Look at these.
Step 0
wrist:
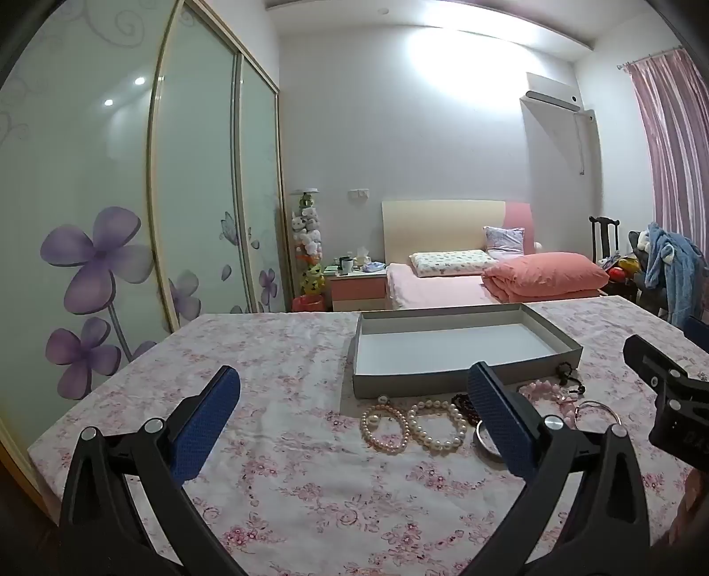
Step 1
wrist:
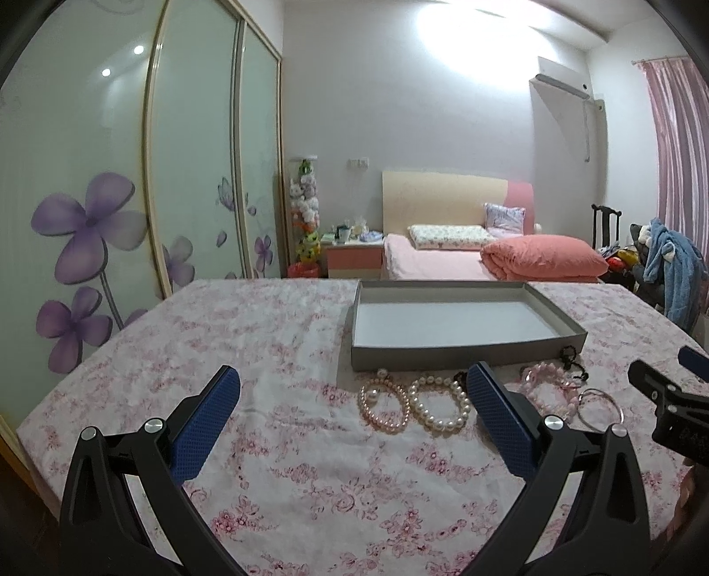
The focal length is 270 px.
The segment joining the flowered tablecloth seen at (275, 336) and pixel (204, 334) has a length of 12.0 centimetres.
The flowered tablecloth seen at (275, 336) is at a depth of 37.5 centimetres.
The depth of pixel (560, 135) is 192.3 centimetres.
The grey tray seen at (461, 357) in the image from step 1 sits 28.7 centimetres from the camera.
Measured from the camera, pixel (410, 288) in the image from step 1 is 47.8 centimetres away.
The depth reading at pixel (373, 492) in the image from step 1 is 16.1 centimetres.
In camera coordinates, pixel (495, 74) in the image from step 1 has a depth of 178.0 centimetres.
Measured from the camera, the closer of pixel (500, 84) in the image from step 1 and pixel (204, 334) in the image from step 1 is pixel (204, 334) in the image from step 1.
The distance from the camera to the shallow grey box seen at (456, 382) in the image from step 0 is 29.7 centimetres.
